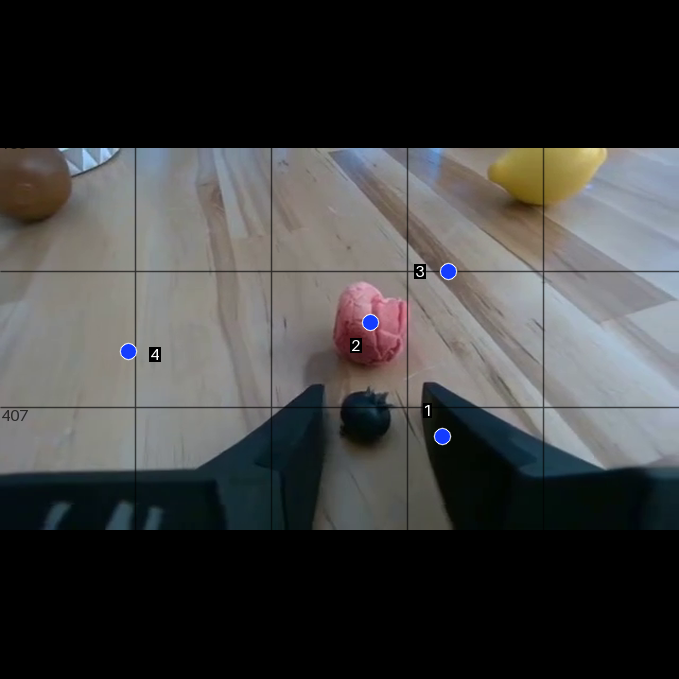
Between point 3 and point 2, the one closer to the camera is point 2.
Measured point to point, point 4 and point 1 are 5 inches apart.
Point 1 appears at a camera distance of 3 inches.
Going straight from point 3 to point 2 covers 3 inches.
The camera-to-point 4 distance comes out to 5 inches.
